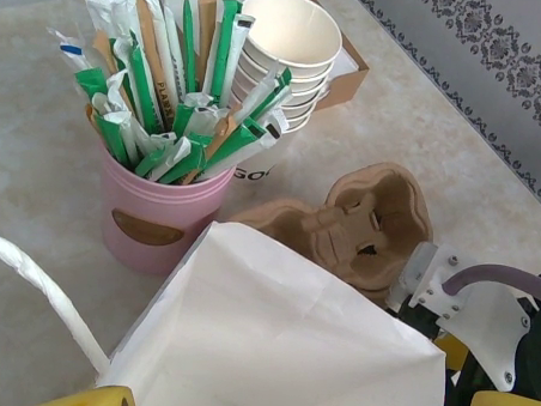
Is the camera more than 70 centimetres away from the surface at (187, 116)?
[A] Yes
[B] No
B
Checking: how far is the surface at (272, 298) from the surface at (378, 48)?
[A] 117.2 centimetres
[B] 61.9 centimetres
B
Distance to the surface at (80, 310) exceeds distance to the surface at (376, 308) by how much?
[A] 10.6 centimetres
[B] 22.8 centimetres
B
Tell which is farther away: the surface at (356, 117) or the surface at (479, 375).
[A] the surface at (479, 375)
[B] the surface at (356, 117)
B
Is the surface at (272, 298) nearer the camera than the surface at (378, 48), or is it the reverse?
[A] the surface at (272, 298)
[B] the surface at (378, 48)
A
